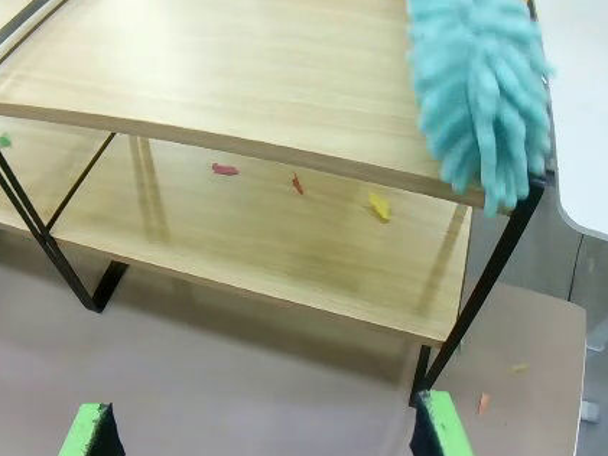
1. Estimate the distance between the camera and the spot at pixel x=381, y=77.
~34.6 centimeters
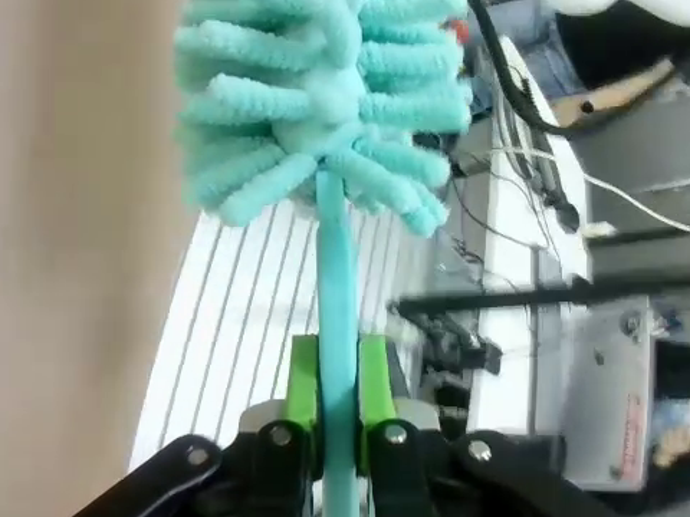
2. Estimate the distance between the camera and the spot at pixel x=204, y=339.
~32.3 centimeters
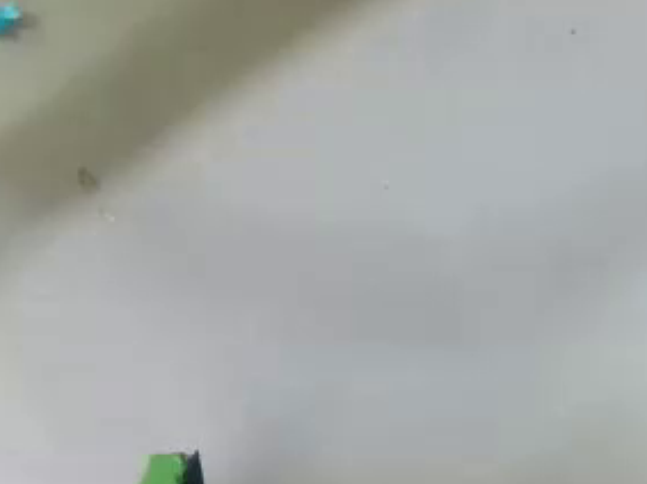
3. Estimate the distance between the camera and the spot at pixel x=5, y=186.
~28.0 centimeters
